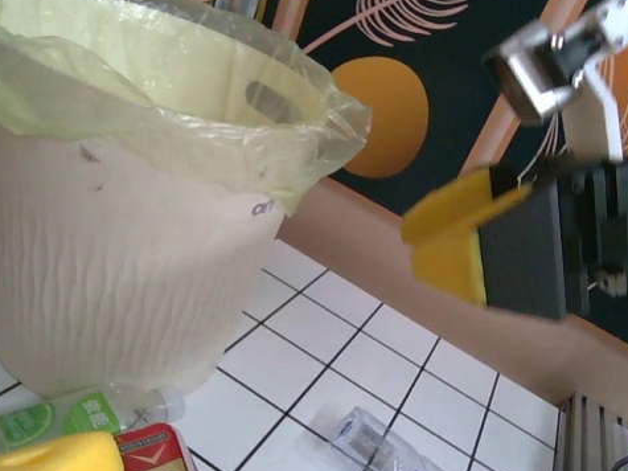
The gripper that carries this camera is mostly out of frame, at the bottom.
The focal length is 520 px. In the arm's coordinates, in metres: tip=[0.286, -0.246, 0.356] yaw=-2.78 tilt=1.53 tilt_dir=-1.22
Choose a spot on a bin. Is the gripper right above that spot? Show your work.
Bin: at (110, 267)
Spot straight below the gripper: below the picture
Gap right in the picture ≈ -0.140 m
Gap up in the picture ≈ 0.265 m
Picture right, in the arm's axes = (cos(yaw), sin(yaw)) = (cos(-2.78), sin(-2.78)) = (-0.935, -0.354)
Picture up, in the arm's axes = (-sin(yaw), cos(yaw)) = (0.354, -0.935)
Move = gap right × picture right + gap up × picture up = -0.140 × (-0.935, -0.354) + 0.265 × (0.354, -0.935) = (0.225, -0.198) m
New position = tip + move = (0.286, -0.246) + (0.225, -0.198) = (0.511, -0.444) m
Length of the move = √(0.225² + (-0.198)²) = 0.300 m
Lined up (within 0.02 m)? 0.300 ≥ 0.02, so no
